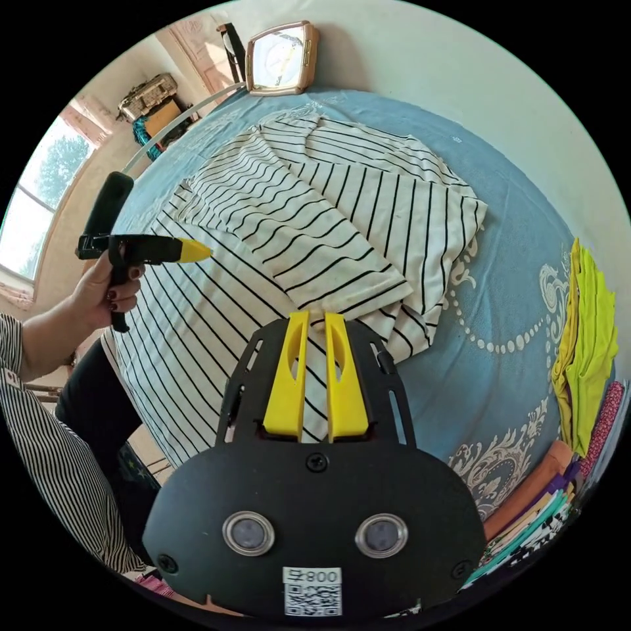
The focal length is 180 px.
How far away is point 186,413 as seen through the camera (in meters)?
0.27

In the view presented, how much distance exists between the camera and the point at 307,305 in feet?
0.86

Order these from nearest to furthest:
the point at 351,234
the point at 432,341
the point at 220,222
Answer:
the point at 432,341
the point at 351,234
the point at 220,222

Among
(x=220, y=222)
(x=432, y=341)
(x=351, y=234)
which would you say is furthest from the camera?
(x=220, y=222)

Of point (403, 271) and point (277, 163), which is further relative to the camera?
point (277, 163)

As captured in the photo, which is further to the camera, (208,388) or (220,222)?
(220,222)

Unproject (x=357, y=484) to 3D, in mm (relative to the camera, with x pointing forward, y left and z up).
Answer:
(39, -11, -46)

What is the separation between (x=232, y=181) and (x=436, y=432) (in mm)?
659

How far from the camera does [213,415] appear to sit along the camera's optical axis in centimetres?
26.4

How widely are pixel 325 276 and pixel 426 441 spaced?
298 mm

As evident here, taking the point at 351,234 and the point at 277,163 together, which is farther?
the point at 277,163

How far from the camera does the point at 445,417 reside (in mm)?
217

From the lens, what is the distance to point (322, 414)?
0.762ft

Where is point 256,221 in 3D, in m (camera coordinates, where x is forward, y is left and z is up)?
(0.310, 0.119, 0.188)

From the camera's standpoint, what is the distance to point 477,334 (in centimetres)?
23.2

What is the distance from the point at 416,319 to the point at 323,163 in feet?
1.21

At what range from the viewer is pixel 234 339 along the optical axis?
28.4cm

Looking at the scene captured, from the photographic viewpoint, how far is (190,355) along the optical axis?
0.960 ft

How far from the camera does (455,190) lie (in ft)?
0.87

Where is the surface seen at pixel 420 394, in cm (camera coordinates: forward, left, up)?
(23.2, -14.9, -10.8)

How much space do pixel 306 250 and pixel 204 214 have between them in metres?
0.30

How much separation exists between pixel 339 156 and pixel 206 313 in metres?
0.45

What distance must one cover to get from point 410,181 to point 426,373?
1.166 feet
